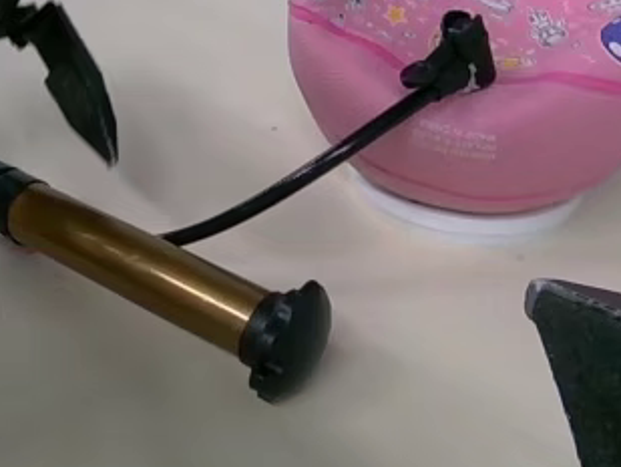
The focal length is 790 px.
Query: I wonder if the surface at <155, 220> is further away from the camera than the surface at <103, 224>.
A) No
B) Yes
Result: B) Yes
Query: What's the distance from my viewpoint to the surface at <575, 111>?
A) 164.7 cm
B) 94.7 cm
C) 54.5 cm
D) 31.3 cm
Result: D) 31.3 cm
Query: The surface at <197, 373>: less than 60 cm from camera?
A) Yes
B) No
Result: A) Yes
Query: How far apart are the surface at <155, 220> and the surface at <575, 111> in real space, point to point?
A) 32.8 cm
B) 18.1 cm
C) 107.0 cm
D) 59.2 cm
Result: B) 18.1 cm
